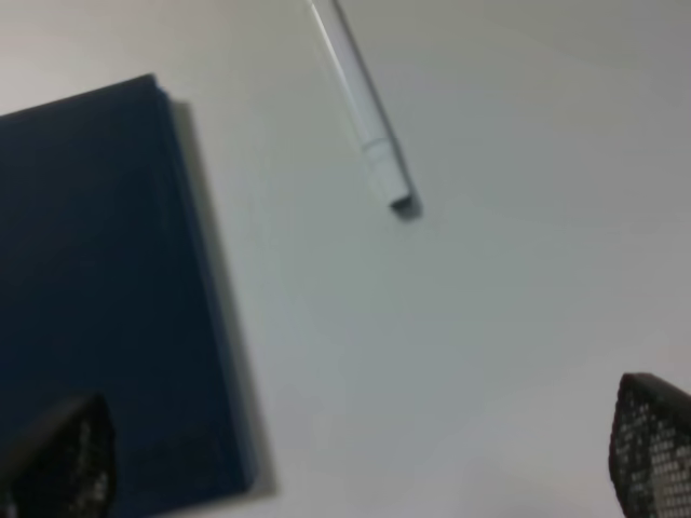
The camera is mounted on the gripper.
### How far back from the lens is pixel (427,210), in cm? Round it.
36

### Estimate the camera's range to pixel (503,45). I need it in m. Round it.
0.37

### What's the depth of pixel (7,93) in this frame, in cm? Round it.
35

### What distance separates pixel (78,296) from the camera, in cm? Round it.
33

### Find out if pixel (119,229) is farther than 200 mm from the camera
Yes

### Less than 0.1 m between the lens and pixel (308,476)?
No

